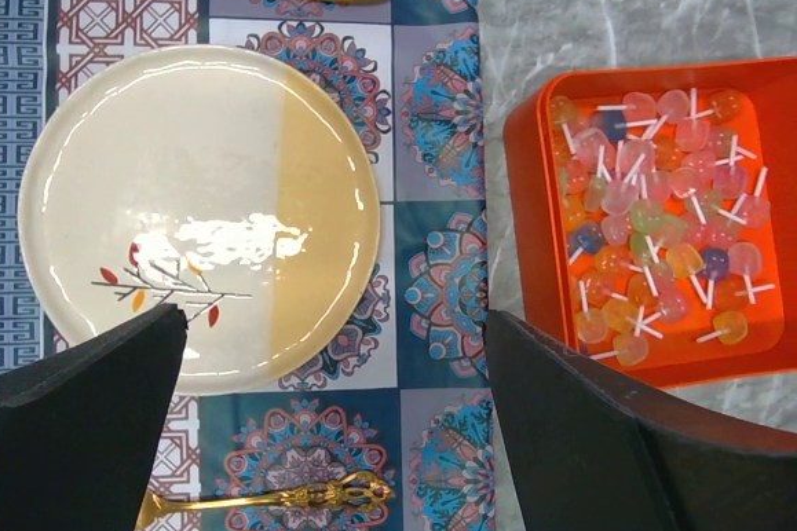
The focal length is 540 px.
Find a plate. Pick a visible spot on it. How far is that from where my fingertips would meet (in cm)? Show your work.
Where the fingertips would meet: pixel (333, 322), depth ≈ 14.9 cm
Plate: pixel (198, 179), depth ≈ 32.2 cm
Forward = object depth − fingertip depth = 32.2 − 14.9 = 17.3 cm
Right of the fingertips ≈ -8.7 cm
Down from the fingertips ≈ -6.5 cm
Straight-line distance = √(forward² + right² + down²) = √(17.3² + (-8.7)² + (-6.5)²) = 20.4 cm
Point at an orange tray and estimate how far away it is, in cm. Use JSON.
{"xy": [764, 124], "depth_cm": 36.3}
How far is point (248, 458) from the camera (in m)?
0.325
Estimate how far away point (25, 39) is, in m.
0.322
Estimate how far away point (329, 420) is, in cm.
33.1
